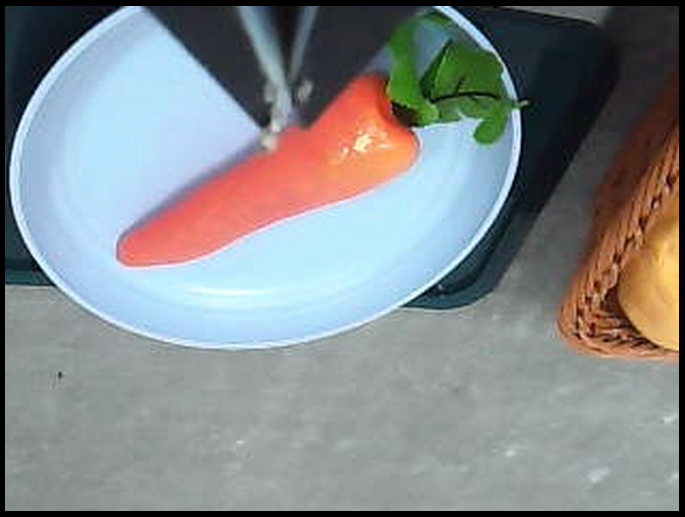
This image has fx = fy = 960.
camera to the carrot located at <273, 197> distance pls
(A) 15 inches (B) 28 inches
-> A
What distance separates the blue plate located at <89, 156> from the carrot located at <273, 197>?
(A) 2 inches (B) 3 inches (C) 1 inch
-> B
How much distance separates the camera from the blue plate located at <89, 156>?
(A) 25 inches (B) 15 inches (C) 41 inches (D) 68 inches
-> B
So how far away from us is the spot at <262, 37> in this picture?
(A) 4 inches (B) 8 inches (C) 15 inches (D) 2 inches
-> A
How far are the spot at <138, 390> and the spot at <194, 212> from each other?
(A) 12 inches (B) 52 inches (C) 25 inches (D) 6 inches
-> D
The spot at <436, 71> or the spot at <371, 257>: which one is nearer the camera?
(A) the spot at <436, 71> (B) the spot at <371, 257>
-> A
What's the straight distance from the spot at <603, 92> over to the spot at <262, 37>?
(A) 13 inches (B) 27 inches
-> A
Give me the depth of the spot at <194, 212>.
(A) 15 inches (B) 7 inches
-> A
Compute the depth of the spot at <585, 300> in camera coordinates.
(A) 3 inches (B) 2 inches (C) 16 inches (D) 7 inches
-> C
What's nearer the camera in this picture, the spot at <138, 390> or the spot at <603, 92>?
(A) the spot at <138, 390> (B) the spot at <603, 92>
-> B
